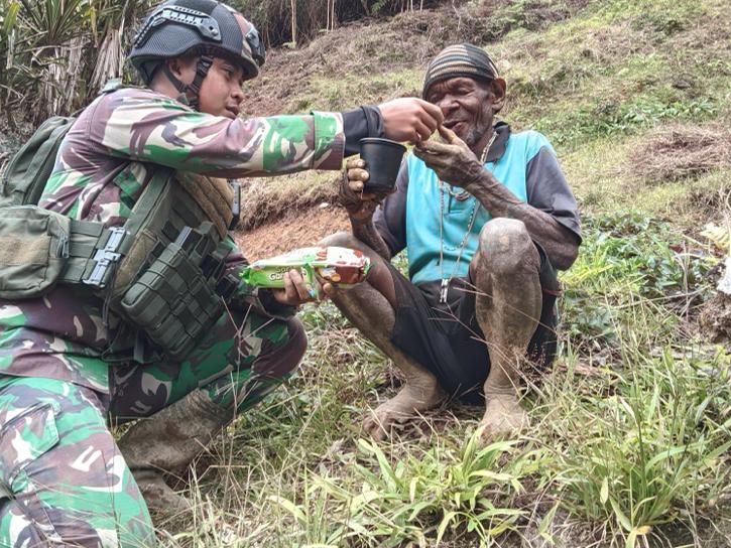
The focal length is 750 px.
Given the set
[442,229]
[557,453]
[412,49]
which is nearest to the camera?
[557,453]

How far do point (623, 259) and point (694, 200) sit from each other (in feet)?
5.34

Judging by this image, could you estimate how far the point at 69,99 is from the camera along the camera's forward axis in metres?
7.28

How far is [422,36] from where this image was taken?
517 inches

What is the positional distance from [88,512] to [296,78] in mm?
10830

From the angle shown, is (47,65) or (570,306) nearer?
(570,306)

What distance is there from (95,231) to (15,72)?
489 centimetres

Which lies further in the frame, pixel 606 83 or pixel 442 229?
pixel 606 83

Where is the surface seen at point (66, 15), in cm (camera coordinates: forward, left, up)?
(673, 273, 236)

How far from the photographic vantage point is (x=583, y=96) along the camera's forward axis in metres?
8.61

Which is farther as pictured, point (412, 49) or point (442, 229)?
point (412, 49)

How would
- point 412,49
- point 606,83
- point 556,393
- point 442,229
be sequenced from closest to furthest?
point 556,393 → point 442,229 → point 606,83 → point 412,49

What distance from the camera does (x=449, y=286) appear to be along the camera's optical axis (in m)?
3.04

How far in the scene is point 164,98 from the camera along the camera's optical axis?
2.69 meters

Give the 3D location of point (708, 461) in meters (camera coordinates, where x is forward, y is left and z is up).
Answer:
(2.04, -0.92, -0.50)

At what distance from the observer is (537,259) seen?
8.77 ft

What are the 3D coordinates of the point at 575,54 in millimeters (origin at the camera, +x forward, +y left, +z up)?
(9643, -2726, 2851)

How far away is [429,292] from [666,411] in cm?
108

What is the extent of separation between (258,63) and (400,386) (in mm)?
1527

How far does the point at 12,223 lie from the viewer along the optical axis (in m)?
2.58

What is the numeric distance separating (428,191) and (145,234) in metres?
1.21

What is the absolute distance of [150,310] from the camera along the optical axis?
104 inches

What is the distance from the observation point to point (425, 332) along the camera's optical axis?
300 cm
